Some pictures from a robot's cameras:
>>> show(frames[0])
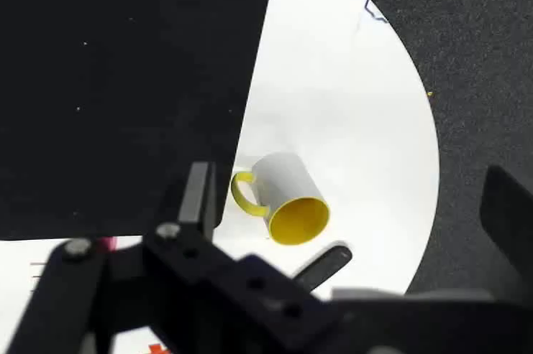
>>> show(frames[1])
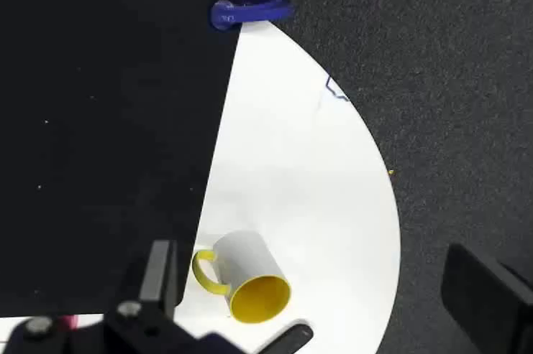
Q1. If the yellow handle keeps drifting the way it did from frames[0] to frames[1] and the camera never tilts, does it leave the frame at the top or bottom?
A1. bottom

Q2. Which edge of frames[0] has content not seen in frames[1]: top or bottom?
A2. bottom

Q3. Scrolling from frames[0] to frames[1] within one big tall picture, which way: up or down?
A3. up

